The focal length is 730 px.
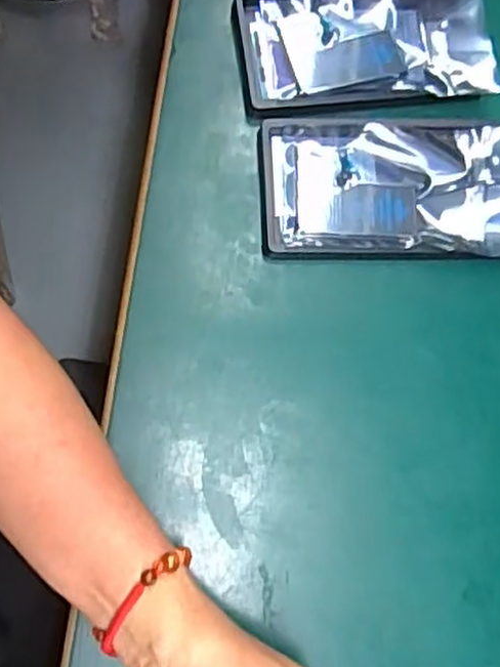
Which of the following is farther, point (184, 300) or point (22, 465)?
point (184, 300)

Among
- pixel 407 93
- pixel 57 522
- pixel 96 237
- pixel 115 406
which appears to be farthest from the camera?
pixel 96 237

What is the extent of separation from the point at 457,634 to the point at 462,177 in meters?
0.275

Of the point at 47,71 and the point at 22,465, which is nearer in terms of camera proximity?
the point at 22,465

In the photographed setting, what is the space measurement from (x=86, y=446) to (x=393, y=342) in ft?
0.654

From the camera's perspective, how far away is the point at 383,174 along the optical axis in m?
0.481

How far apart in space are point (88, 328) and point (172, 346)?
635mm

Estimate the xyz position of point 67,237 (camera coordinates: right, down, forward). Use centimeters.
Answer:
(-28.5, -15.0, 111.3)

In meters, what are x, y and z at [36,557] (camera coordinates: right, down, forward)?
(-0.111, 0.116, 0.380)

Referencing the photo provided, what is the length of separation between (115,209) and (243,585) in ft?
2.759

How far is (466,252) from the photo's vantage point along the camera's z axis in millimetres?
473

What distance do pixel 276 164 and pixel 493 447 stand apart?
8.69 inches

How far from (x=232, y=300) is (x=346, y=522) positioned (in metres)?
0.147

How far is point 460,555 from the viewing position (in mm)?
439

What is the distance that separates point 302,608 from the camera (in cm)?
42.5

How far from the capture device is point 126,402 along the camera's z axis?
43.6 cm

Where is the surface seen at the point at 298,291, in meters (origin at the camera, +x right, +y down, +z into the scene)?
(0.030, -0.027, 0.466)

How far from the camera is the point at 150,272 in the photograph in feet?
1.497

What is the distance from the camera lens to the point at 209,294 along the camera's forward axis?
1.504ft

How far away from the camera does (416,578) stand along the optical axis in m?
0.433

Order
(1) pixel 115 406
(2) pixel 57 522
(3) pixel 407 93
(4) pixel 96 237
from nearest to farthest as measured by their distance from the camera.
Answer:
(2) pixel 57 522 → (1) pixel 115 406 → (3) pixel 407 93 → (4) pixel 96 237

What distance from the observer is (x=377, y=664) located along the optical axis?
0.422 m

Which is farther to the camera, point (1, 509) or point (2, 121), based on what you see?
point (2, 121)
